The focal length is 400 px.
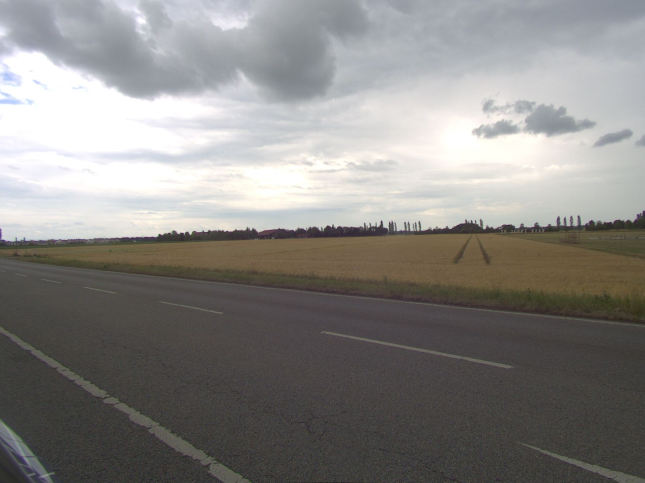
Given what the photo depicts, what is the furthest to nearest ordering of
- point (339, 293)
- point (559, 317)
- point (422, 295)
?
point (339, 293) → point (422, 295) → point (559, 317)

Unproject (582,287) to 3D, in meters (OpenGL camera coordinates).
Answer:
(8.34, -1.44, -12.68)

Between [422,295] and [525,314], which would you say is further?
[422,295]

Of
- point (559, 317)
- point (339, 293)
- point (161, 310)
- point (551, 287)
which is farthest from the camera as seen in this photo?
point (551, 287)

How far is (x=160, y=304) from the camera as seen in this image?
10329 mm

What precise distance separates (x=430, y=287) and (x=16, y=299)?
11.9 metres

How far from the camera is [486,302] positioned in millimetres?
9155

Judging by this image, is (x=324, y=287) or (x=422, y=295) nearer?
(x=422, y=295)

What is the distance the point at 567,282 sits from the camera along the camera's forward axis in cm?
1376

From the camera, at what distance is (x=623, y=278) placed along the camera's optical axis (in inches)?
553

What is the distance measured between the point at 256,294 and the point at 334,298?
2601mm

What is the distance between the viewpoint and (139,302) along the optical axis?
10.7 metres

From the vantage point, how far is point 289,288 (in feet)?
44.3

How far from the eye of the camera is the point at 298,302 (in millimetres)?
10295

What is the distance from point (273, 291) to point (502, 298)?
676 cm

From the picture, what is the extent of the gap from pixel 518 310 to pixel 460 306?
1251 millimetres

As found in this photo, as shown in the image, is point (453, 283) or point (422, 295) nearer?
point (422, 295)

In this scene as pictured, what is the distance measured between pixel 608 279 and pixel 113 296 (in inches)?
650

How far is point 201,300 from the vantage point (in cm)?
1104

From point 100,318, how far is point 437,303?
7.46m

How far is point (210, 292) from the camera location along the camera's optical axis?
42.4 ft

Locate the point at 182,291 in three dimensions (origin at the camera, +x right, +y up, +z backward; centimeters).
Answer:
(-461, -160, -1340)

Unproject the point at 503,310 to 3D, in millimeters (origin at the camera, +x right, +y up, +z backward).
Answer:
(3854, -1437, -8458)
